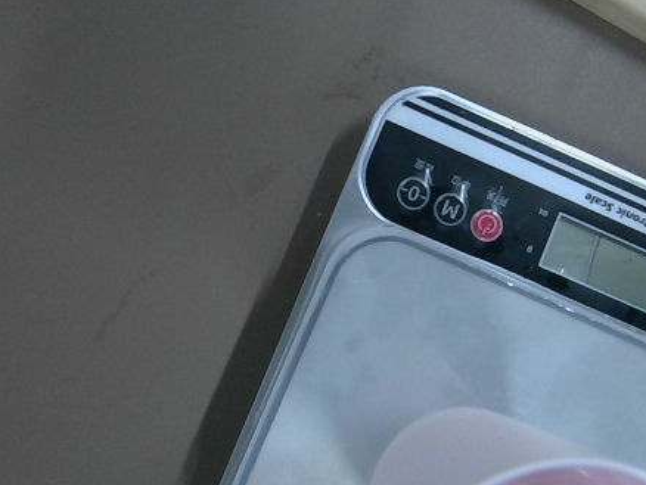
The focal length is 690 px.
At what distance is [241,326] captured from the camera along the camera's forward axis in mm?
262

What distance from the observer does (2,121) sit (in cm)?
25.3

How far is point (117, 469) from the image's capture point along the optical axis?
0.259 meters

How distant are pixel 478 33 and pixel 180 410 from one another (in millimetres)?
185

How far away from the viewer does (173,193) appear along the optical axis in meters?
0.259

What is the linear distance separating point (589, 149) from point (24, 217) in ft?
0.717

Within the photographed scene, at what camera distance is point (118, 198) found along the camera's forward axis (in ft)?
0.843

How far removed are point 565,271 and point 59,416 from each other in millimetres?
194

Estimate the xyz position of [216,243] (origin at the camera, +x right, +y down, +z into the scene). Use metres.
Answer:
(-0.040, 0.001, 0.260)

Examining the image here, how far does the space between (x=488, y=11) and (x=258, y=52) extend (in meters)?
0.091

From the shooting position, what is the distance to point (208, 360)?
261mm

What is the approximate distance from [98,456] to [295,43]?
17.2cm

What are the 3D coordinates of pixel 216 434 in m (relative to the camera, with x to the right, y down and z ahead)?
(-0.041, 0.073, 0.262)

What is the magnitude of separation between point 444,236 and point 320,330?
0.057 meters

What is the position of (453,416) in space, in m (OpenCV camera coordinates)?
(0.044, 0.058, 0.230)

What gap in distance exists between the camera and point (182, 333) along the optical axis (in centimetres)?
26.0

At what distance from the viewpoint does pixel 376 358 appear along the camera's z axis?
22.8 cm

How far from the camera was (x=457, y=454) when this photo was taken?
19.6 centimetres
